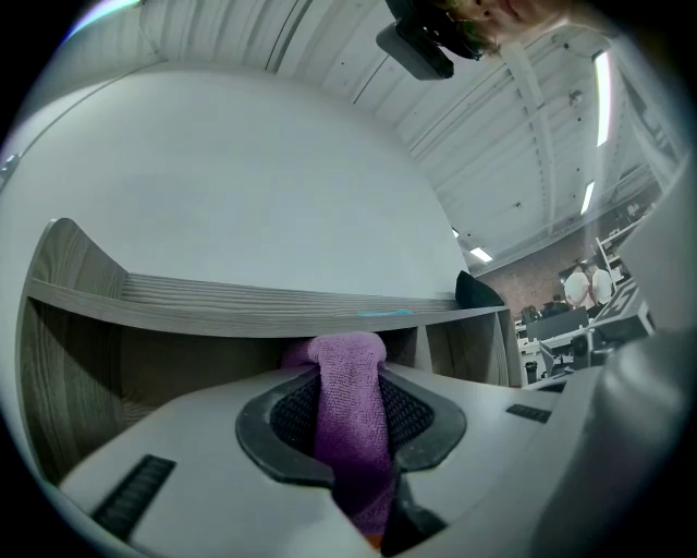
The vector from the spot at column 223, row 240 to the cloth near column 352, row 410 has a length of 0.257 m.
Depth-wise, of the cloth near column 352, row 410 and the spot at column 329, row 254, the nearer is the cloth near column 352, row 410.
Of the spot at column 449, row 314 and the spot at column 223, row 240, the one with the larger depth is the spot at column 223, row 240.
The spot at column 379, row 210 lies at roughly 0.427 m from the camera.
In terms of distance to the camera, between the spot at column 327, row 370 and the spot at column 412, row 207 the larger belongs to the spot at column 412, row 207.
Seen from the camera, the spot at column 488, row 266 lies at a depth of 3.994 m.
Going straight from the spot at column 327, row 370 to the spot at column 488, row 266 covers 5.716 m.
